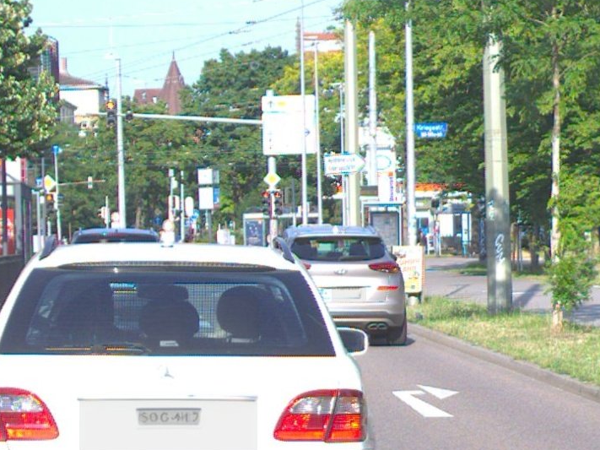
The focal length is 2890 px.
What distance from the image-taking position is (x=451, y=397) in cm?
2677

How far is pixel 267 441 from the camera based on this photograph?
11.2 metres

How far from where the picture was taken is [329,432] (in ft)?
37.1

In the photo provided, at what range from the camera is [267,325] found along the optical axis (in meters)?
11.4

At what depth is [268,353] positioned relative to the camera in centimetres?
1135

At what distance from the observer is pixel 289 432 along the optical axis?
36.8 ft
